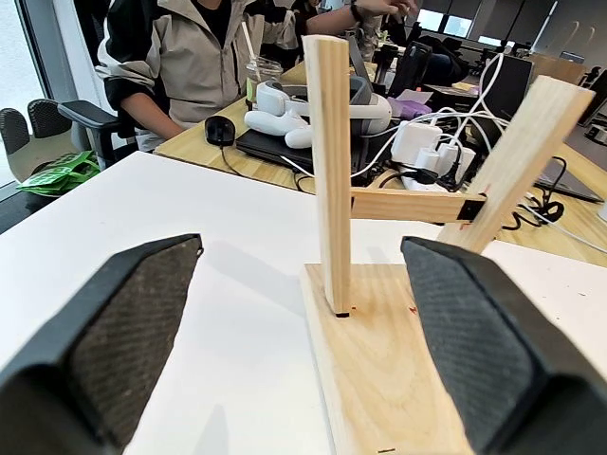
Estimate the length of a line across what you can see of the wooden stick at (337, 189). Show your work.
True span ≈ 22.2 cm
Opposite edges: (325, 36), (348, 314)
Span in the image = √((348 − 325)² + (314 − 36)²) = 279 px
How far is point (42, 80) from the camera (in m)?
1.24
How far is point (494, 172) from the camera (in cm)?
24.3
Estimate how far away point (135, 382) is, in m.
0.06
